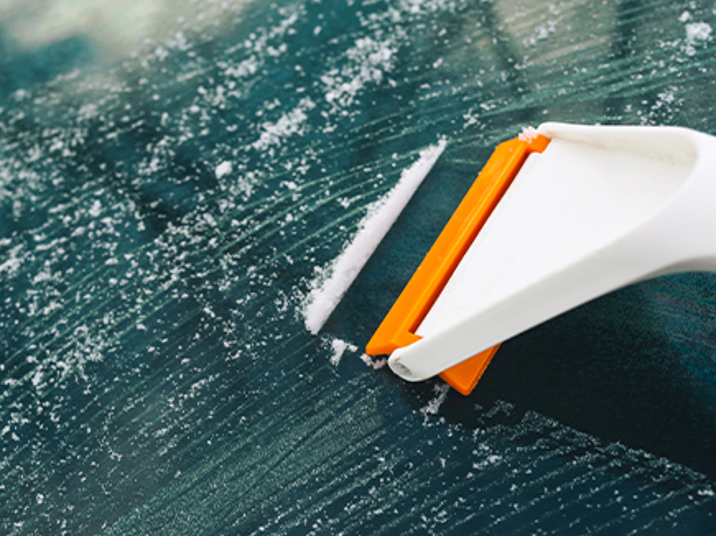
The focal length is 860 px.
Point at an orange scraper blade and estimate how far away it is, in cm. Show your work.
Location: (451, 255)
Opposite edges: (385, 354), (511, 140)
Size in the image = √((511 − 385)² + (354 − 140)²) = 248 px
Actual size ≈ 9.6 cm
Depth = focal length × actual size ÷ size in the image = 860 × 9.6 ÷ 248 = 33.3 cm
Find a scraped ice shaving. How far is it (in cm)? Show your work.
Location: (366, 240)
Opposite edges: (305, 326), (441, 140)
Size in the image = √((441 − 305)² + (326 − 140)²) = 230 px
Actual size ≈ 9.7 cm
Depth = focal length × actual size ÷ size in the image = 860 × 9.7 ÷ 230 = 36.3 cm
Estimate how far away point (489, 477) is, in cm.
31.9
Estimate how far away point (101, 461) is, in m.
0.349
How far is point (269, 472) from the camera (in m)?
0.334
